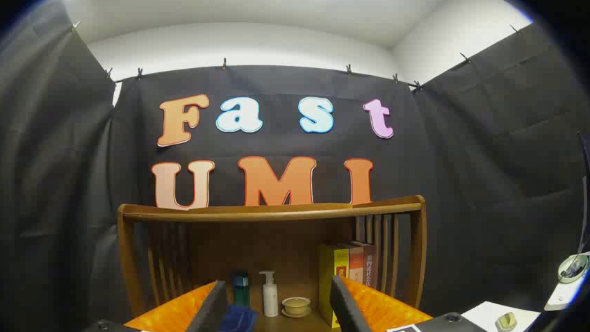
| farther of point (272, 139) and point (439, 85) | Point (439, 85). |
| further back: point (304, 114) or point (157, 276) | Point (304, 114). |
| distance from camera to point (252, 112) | 128 centimeters. |
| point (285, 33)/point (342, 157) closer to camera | Point (342, 157). |
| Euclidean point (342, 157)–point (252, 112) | 59 centimeters. |
